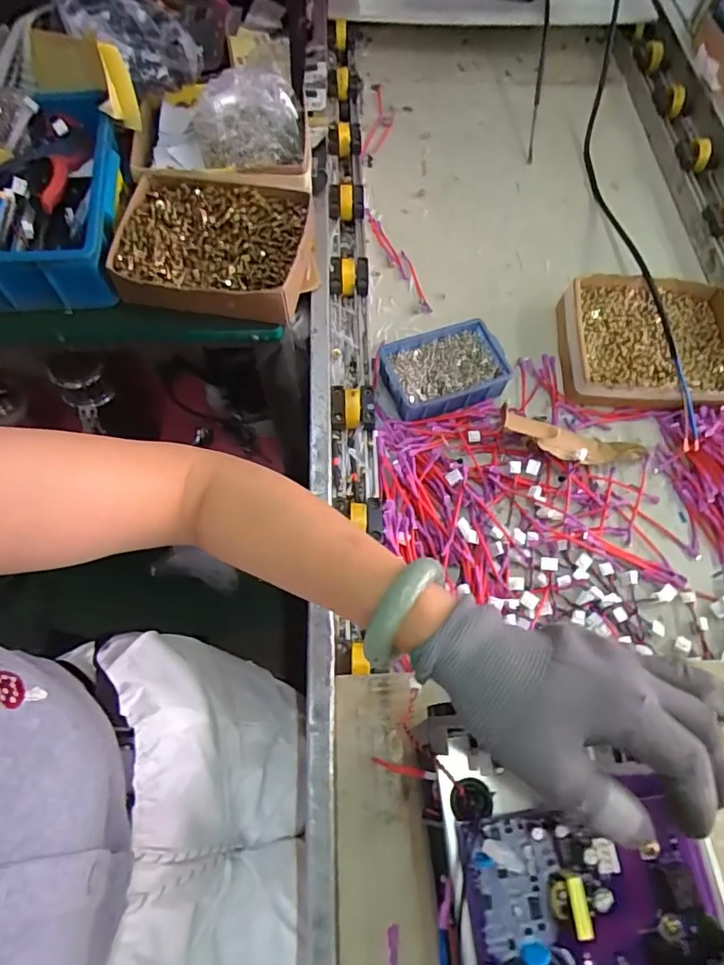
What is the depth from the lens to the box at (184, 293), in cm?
65.8
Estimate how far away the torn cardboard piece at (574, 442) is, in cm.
65.5
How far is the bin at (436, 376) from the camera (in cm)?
68.8
